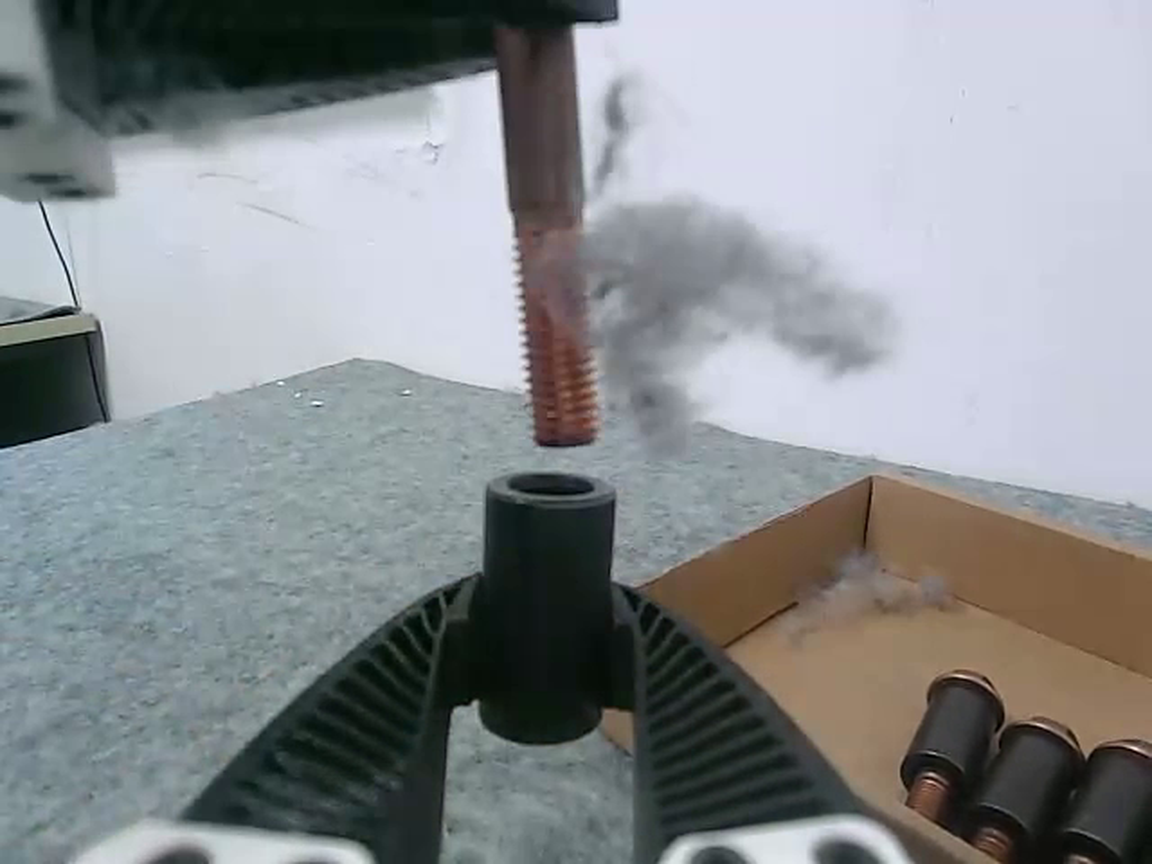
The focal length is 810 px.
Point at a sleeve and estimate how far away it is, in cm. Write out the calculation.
Position in the image: (549, 576)
Endpoints: (541, 744), (546, 472)
Size in pixels = √((546 − 541)² + (744 − 472)²) = 272 px
Actual size ≈ 3.9 cm
Depth = focal length × actual size / size in pixels = 810 × 3.9 / 272 = 11.6 cm
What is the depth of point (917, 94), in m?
0.427
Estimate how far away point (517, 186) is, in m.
0.101
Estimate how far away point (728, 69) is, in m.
0.485
